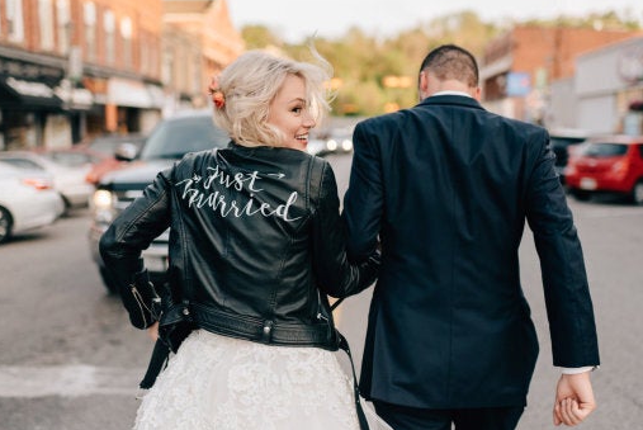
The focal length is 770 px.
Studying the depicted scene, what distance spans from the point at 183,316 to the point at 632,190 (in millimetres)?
17476

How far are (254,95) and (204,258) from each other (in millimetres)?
530

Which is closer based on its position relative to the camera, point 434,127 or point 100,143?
point 434,127

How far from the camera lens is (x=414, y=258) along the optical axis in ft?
8.23

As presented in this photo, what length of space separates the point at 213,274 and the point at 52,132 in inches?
1116

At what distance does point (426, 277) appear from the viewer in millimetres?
2497

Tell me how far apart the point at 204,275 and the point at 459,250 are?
2.67ft

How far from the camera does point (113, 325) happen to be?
23.0 ft

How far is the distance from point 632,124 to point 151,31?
24875mm

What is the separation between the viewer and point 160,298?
2.73m

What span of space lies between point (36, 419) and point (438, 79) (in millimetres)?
3426

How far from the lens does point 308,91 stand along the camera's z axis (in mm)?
2436

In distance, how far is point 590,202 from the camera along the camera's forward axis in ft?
64.6

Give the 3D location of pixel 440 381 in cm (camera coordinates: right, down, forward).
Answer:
(38, 53, 249)

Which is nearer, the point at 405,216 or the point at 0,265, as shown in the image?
the point at 405,216

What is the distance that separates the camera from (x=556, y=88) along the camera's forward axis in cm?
4942

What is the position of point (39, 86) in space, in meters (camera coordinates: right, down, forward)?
(-9.43, -4.29, 25.99)

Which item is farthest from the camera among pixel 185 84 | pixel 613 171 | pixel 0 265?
pixel 185 84

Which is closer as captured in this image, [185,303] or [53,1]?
[185,303]

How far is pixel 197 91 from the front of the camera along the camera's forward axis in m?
52.8

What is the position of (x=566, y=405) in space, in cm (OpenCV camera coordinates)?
(80, 62, 253)

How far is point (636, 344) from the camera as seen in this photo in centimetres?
631

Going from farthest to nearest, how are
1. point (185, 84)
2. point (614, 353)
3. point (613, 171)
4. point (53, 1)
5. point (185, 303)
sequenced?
point (185, 84) → point (53, 1) → point (613, 171) → point (614, 353) → point (185, 303)
